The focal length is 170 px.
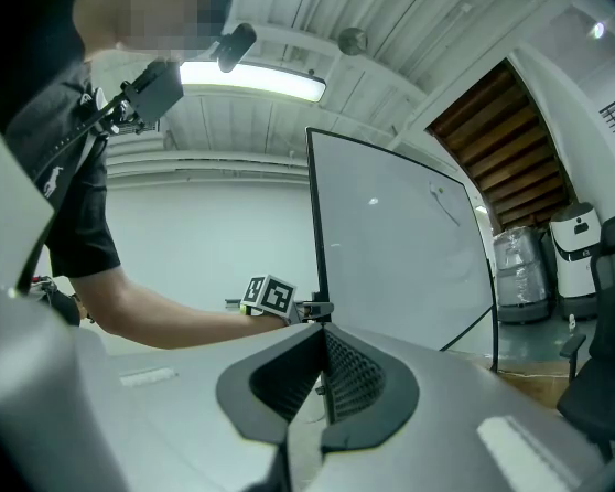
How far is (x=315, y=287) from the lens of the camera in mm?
2061

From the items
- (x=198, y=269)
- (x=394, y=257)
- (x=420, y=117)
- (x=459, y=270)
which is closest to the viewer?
(x=394, y=257)

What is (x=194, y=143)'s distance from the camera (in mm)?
1732

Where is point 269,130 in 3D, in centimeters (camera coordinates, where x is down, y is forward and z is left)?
(-135.5, 172.7, 47.2)

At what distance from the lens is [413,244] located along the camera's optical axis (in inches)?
21.95

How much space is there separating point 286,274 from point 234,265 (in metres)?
0.624

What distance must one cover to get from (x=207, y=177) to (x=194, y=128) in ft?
2.186

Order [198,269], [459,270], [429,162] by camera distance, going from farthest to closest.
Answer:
[429,162], [198,269], [459,270]

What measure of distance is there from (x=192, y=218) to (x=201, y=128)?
1.098 m

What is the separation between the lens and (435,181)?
0.739 m

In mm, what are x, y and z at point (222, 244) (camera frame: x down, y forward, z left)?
(-17, 1932, 1037)

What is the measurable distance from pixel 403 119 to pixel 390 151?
157.3cm

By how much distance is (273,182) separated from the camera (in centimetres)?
230.5

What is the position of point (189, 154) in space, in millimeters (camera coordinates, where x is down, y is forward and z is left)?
(-992, 1526, 1335)

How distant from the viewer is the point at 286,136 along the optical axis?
1.835 meters

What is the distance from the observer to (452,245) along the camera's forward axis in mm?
641

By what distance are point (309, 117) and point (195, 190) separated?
172.9 centimetres

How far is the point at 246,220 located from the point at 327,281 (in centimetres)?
190.5

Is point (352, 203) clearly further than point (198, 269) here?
No

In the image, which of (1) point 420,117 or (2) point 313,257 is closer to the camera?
(1) point 420,117

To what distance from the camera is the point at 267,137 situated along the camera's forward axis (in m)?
1.827

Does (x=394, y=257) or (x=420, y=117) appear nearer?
(x=394, y=257)

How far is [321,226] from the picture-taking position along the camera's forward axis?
1.507ft
